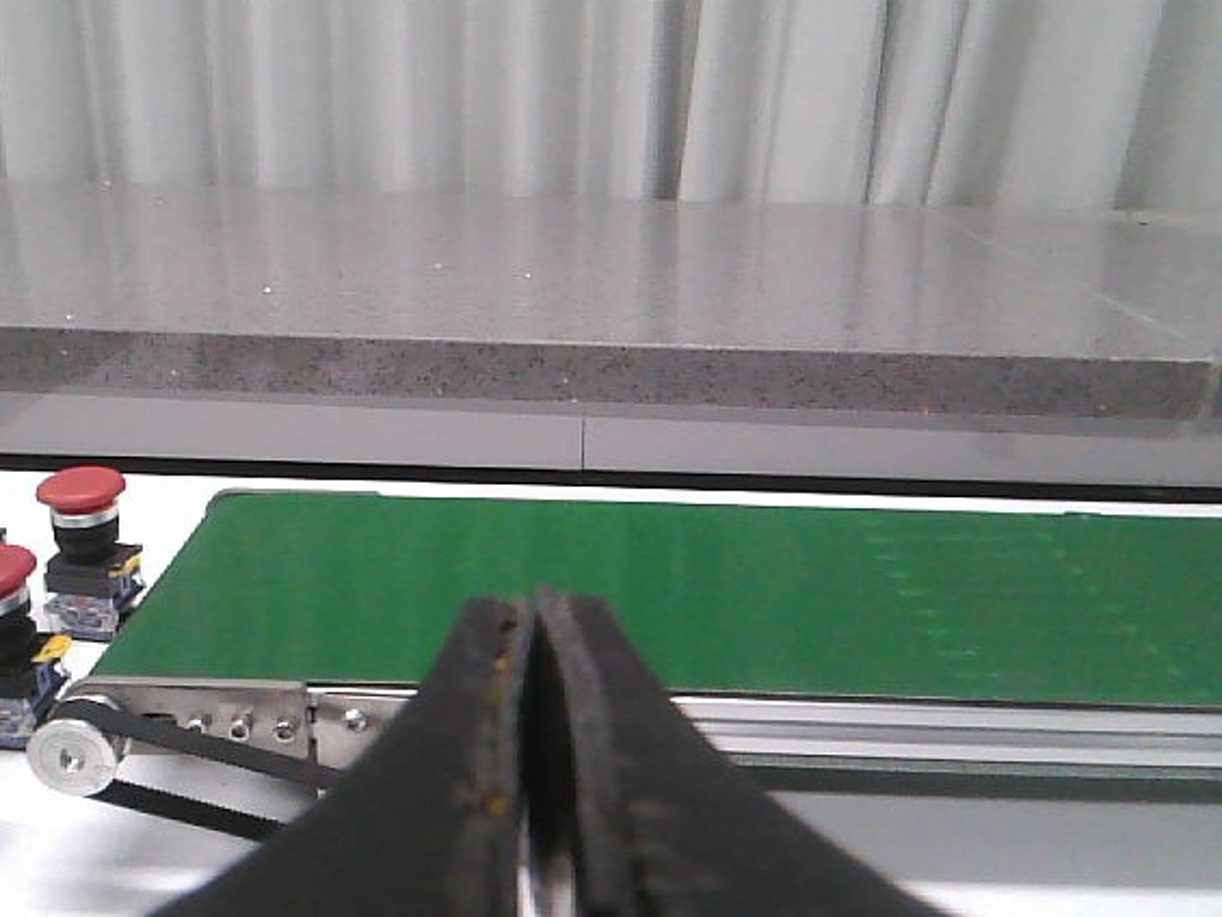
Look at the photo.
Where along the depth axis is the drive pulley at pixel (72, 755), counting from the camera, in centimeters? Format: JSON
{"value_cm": 32.9}
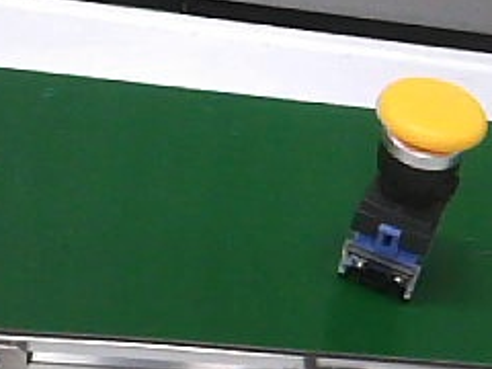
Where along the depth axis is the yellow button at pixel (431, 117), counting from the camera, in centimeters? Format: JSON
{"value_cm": 33.3}
